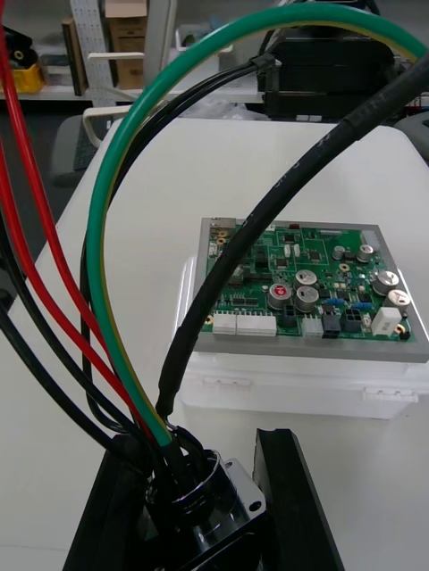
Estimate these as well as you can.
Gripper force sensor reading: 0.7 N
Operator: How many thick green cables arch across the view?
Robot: One cable
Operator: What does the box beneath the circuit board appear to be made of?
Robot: It appears to be made of translucent plastic.
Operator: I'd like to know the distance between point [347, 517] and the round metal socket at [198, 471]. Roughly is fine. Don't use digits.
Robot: twelve inches
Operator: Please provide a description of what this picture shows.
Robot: The picture shows a bundle of coloured cables entering a metal fitting between two black gripper fingers, with a green circuit board resting on a container on a white table beyond.
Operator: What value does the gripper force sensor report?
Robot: 0.7 N
